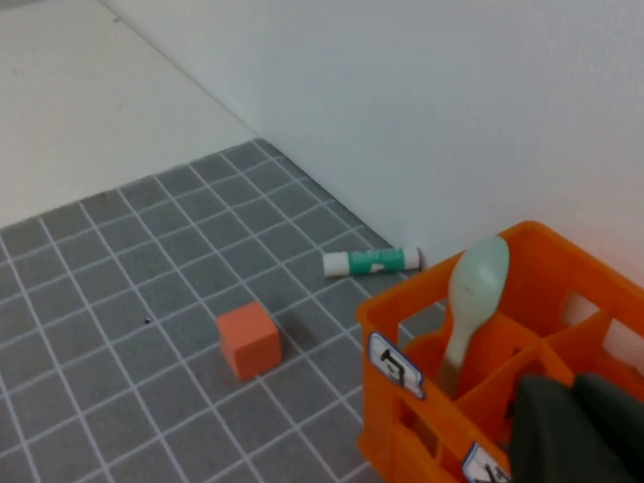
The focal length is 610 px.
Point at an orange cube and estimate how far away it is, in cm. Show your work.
Location: (252, 347)
Opposite edges: (236, 309), (263, 372)
Apparent span = sqrt((263 - 236)**2 + (372 - 309)**2) = 69 px
Actual span ~ 5.1 cm
Distance from the camera = focal length * actual span / apparent span = 610 * 5.1 / 69 = 45.1 cm
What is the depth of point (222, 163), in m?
0.663
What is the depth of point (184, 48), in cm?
79.6
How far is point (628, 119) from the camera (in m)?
0.318
